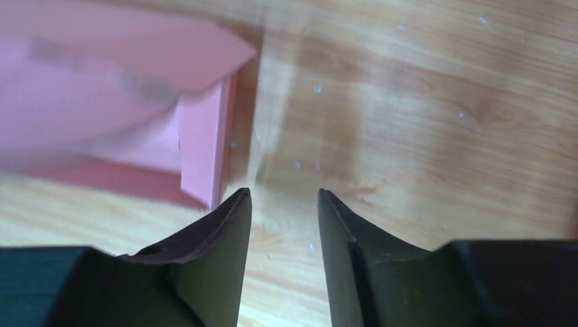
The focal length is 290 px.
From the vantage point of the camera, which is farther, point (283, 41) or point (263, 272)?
point (263, 272)

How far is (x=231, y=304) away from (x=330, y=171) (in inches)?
3.38

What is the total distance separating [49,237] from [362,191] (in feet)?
0.679

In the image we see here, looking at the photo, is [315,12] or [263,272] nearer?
[315,12]

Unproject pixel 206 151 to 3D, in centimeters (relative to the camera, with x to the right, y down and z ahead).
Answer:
(-3.8, -0.5, 13.8)

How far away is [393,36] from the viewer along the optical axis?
0.128 metres

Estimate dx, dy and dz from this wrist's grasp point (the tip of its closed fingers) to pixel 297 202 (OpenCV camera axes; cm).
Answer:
(1.2, 0.5, 1.5)

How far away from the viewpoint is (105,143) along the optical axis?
162 mm

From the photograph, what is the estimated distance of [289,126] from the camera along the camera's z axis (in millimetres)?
149

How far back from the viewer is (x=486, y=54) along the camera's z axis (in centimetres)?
12.7

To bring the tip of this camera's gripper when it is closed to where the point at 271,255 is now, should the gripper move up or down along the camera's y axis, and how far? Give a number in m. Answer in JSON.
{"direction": "down", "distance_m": 0.040}

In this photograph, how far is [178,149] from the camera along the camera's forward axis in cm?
15.9

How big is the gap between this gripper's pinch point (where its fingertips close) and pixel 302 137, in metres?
0.034

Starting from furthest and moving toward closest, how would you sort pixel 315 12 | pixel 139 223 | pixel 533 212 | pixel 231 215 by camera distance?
1. pixel 139 223
2. pixel 533 212
3. pixel 315 12
4. pixel 231 215

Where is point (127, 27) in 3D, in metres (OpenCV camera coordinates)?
(-0.075, -0.063, 0.136)

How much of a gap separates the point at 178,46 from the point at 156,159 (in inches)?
2.56

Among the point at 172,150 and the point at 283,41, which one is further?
the point at 172,150

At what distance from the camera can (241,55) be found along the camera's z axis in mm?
133

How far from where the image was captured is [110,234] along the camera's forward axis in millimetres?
188

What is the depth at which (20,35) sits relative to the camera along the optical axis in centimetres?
14.2

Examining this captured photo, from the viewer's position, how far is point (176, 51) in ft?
0.427

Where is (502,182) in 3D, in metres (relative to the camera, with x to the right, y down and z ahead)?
(0.110, 0.011, 0.148)

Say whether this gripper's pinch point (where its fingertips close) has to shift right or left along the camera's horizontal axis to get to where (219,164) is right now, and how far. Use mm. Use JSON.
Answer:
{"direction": "left", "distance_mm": 26}

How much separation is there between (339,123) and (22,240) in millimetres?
226

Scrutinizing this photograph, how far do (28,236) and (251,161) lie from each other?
6.67 inches

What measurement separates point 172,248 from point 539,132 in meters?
0.165

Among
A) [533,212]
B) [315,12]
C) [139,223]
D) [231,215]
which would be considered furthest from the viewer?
[139,223]
